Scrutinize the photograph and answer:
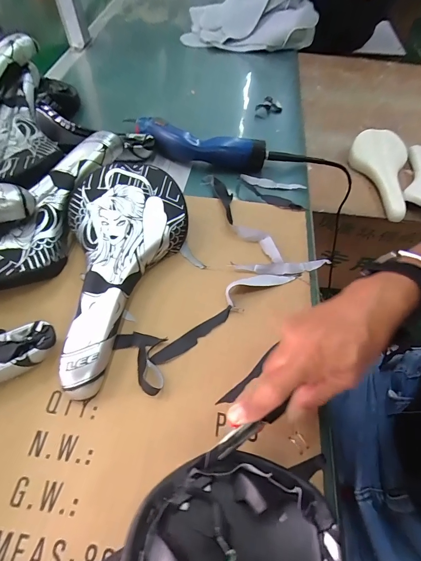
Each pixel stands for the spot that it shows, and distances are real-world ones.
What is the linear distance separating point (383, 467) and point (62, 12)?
41.44 inches

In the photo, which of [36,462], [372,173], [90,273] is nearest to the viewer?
[36,462]

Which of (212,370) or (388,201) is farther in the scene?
(388,201)

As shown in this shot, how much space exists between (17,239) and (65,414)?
195mm

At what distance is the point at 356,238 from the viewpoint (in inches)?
38.89

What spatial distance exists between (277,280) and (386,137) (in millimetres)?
705

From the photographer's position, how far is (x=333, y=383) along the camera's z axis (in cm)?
23.9

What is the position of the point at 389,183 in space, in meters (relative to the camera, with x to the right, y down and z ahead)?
(0.493, -0.266, 0.862)

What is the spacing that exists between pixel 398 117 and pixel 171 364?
110.9 cm

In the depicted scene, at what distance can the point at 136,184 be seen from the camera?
1.242ft

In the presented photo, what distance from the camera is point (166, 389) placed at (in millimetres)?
292

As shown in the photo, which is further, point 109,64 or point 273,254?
point 109,64

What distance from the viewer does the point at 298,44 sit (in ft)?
2.67

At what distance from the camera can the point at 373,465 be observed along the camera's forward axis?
1.328 ft

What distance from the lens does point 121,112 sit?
1294mm

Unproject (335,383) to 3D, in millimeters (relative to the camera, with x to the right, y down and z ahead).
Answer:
(95, 78, 239)

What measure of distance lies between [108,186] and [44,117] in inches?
9.39

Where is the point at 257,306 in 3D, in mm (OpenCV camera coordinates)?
(52, 29, 346)

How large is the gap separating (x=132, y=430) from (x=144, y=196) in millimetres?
248

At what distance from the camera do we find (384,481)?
381 millimetres

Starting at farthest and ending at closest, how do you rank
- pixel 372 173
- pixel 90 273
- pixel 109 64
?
pixel 109 64 → pixel 372 173 → pixel 90 273

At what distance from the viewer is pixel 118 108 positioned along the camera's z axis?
128.0 cm

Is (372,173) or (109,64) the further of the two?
(109,64)
